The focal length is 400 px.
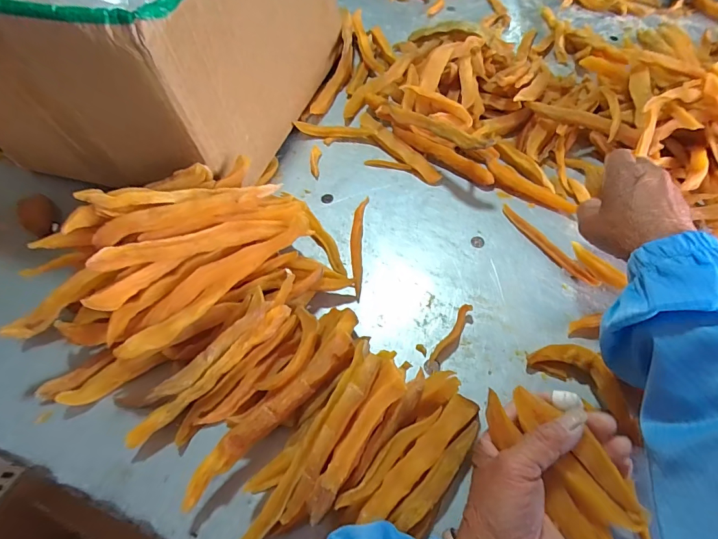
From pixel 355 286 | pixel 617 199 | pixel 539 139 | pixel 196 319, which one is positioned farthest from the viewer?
pixel 539 139

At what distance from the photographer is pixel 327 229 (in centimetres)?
47.0

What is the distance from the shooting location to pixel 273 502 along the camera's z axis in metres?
0.302

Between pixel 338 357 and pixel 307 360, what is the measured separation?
1.11 inches

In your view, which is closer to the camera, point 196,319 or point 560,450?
point 560,450

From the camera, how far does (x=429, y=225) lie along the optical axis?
0.461 meters

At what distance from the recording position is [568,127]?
0.473m

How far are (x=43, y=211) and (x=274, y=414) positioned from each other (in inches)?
15.03

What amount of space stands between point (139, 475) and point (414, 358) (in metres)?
0.252

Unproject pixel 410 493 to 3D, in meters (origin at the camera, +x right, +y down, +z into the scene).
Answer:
(0.040, 0.167, 0.299)

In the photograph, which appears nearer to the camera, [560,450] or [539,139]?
[560,450]

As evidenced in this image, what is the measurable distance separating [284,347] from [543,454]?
228mm

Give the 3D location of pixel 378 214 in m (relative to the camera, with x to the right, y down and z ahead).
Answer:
(0.026, -0.065, 0.478)

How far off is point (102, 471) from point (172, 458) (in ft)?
0.185

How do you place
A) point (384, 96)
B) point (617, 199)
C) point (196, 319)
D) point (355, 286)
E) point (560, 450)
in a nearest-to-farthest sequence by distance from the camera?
point (560, 450), point (617, 199), point (196, 319), point (355, 286), point (384, 96)

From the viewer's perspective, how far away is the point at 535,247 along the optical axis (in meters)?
0.430

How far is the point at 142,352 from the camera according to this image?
1.179ft

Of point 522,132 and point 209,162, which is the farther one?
point 522,132

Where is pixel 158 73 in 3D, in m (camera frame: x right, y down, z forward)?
(-0.160, -0.160, 0.348)

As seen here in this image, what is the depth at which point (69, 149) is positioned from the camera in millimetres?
497

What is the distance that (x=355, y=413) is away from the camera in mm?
313

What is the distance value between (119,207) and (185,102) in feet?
0.358

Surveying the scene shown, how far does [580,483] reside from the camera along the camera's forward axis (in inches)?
10.57
